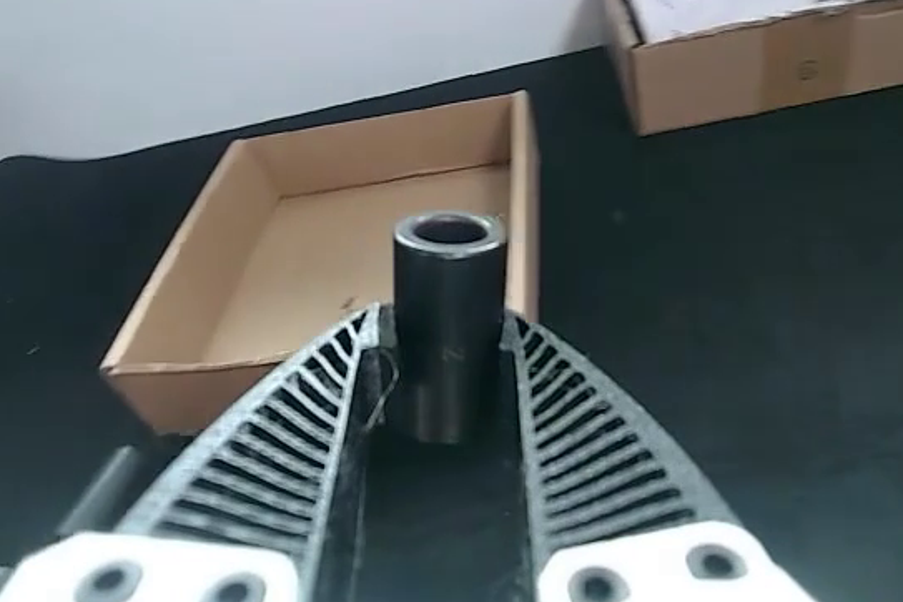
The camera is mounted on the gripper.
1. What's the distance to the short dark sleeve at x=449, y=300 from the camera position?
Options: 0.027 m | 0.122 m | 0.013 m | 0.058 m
0.122 m
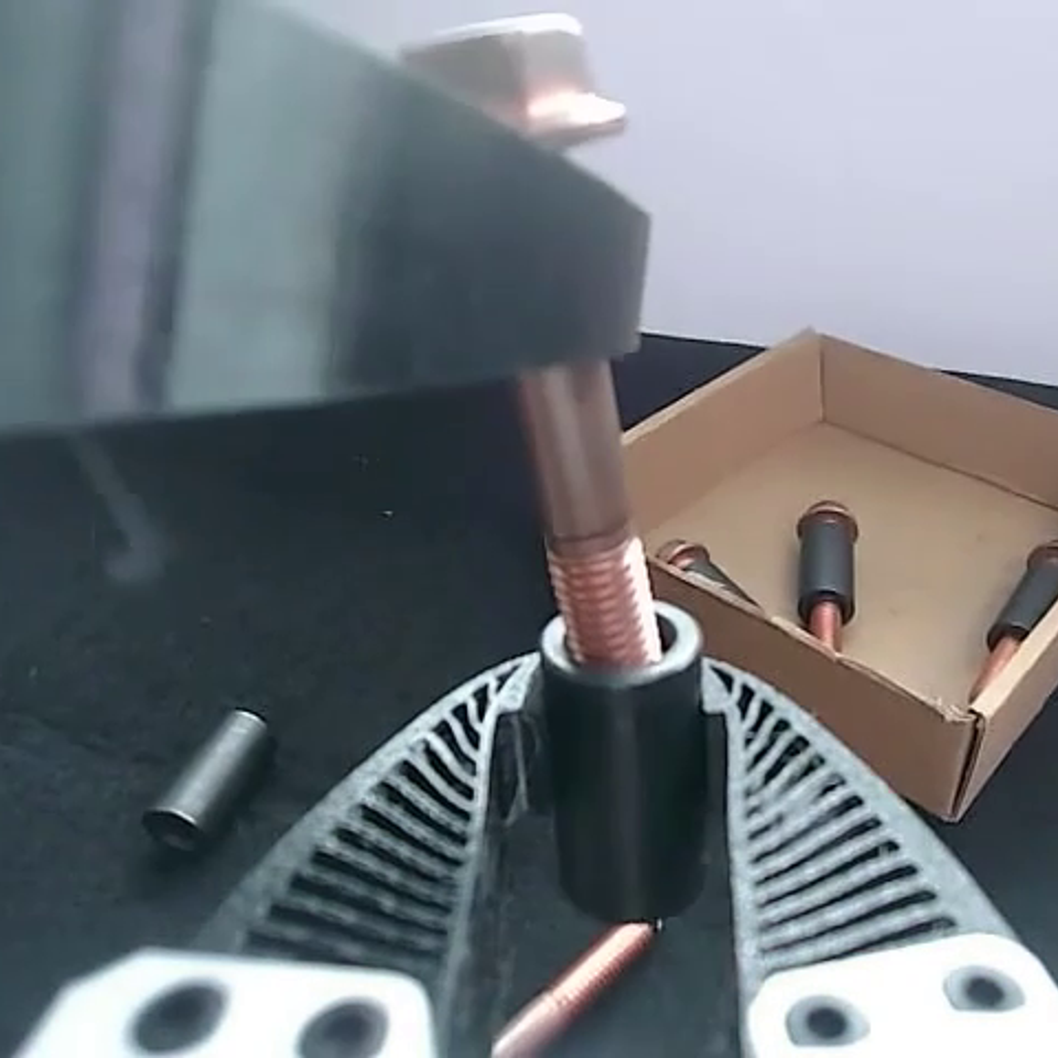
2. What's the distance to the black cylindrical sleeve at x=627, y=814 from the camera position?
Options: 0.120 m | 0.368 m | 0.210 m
0.120 m
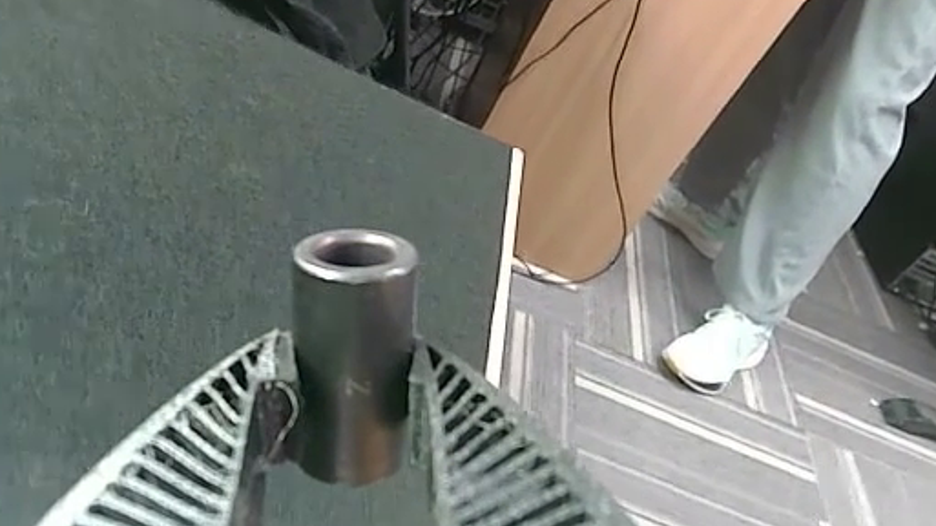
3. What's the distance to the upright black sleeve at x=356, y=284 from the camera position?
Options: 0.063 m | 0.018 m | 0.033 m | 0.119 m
0.119 m
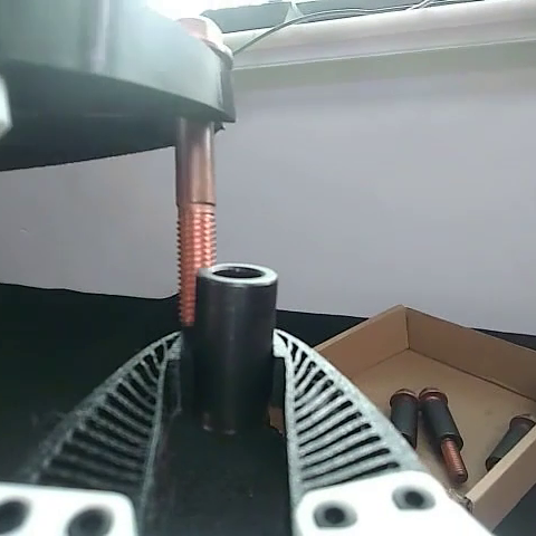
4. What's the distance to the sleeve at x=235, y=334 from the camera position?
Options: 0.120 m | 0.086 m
0.120 m
